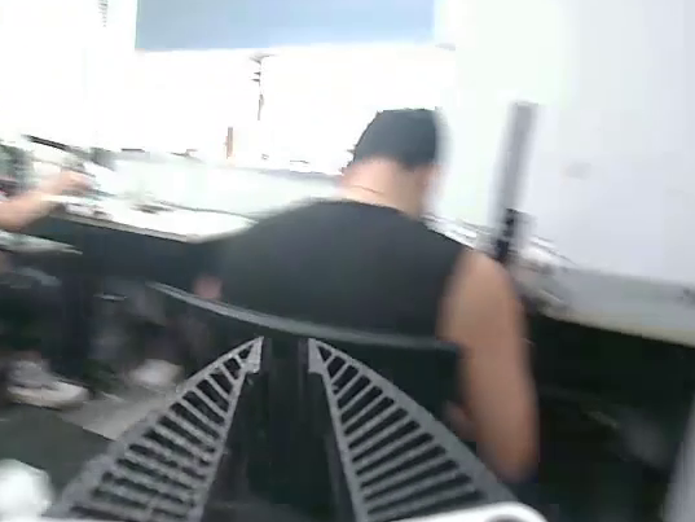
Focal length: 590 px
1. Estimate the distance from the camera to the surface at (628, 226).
~1.70 m
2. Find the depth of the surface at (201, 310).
~0.69 m
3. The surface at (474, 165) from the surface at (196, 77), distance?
~1.59 m
